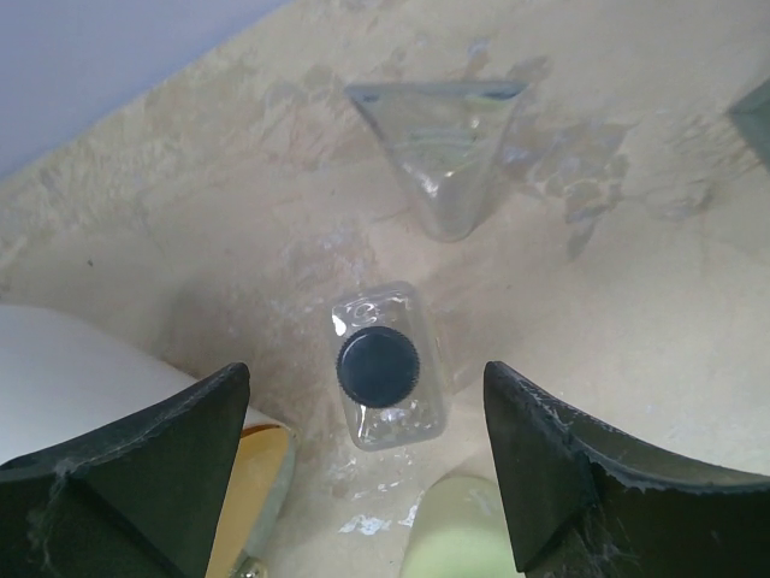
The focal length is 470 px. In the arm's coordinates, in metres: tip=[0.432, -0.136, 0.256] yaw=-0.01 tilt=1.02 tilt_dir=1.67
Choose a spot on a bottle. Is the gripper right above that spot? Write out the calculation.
Bottle: at (383, 342)
Where the gripper would land: (392, 374)
Gap right in the image ≈ -0.004 m
Gap up in the image ≈ 0.013 m
Image right, in the arm's axes = (cos(yaw), sin(yaw)) = (cos(-0.01), sin(-0.01)) = (1.000, -0.010)
Image up, in the arm's axes = (-sin(yaw), cos(yaw)) = (0.010, 1.000)
Move = gap right × image right + gap up × image up = -0.004 × (1.000, -0.010) + 0.013 × (0.010, 1.000) = (-0.004, 0.013) m
Goal = tip + move = (0.432, -0.136) + (-0.004, 0.013) = (0.428, -0.123) m
Length of the move = √((-0.004)² + 0.013²) = 0.014 m
Lined up (within 0.02 m)? 0.014 < 0.02, so yes
